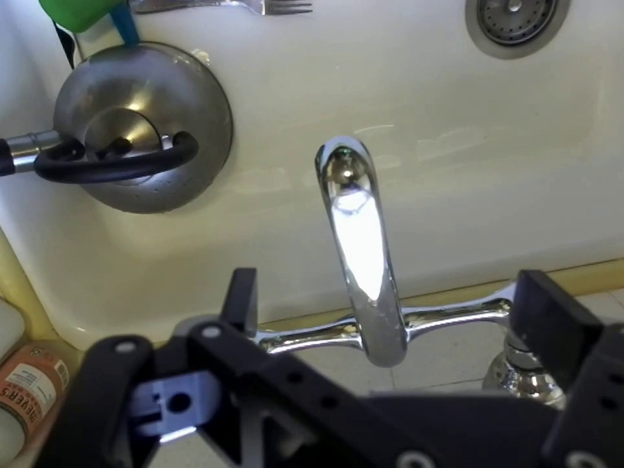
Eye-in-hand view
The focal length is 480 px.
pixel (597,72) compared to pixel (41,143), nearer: Pixel (41,143)
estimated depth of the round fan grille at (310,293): Not in view
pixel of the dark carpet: No dark carpet visible
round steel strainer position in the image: (517,23)
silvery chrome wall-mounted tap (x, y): (376,305)
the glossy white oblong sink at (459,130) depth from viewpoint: 62.8 cm
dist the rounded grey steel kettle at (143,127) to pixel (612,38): 54.6 cm
